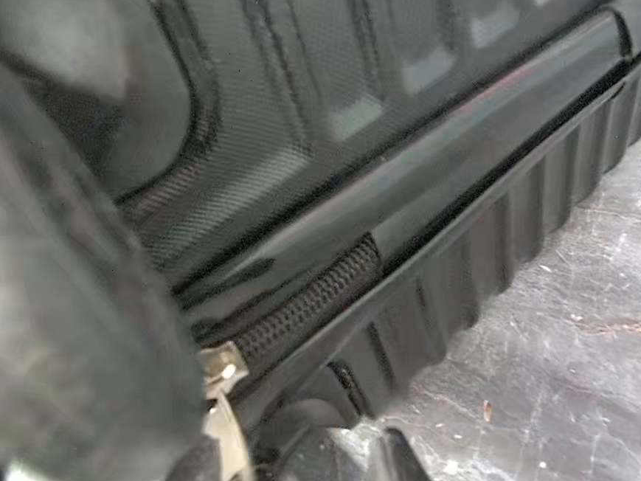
Work out how far the spot at column 415, row 0 is from the spot at column 630, row 193. Give it in cm. Just the number.
19.4
How far away does the spot at column 510, row 461 sit from the point where this was shot (cm)? Just the number.
19.8
Camera-wise, the spot at column 415, row 0 or the spot at column 368, row 346, which is closer?
spot at column 415, row 0
Depth comparison between the spot at column 630, row 193 and the spot at column 290, row 225: which is farther?
spot at column 630, row 193
how far away is the spot at column 290, row 225 from the spot at column 368, row 346
Give it in cm. Just the number.
6.0
